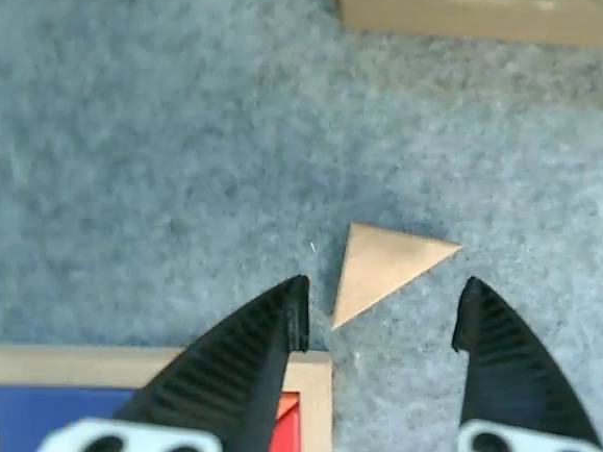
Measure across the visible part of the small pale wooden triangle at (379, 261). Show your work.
Actual span: about 2.4 cm
Endpoints: (355, 223), (397, 289)
Span in pixels = sqrt((397 - 355)^2 + (289 - 223)^2) = 78 px
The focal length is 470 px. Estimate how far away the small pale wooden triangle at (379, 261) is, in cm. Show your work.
Depth = focal length * actual span / span in pixels = 470 * 2.4 / 78 = 14.5 cm
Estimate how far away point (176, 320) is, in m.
0.16
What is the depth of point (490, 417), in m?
0.08
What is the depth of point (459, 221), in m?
0.15
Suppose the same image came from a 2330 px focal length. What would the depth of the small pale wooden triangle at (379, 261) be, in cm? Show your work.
Depth = focal length * actual span / span in pixels = 2330 * 2.4 / 78 = 71.7 cm
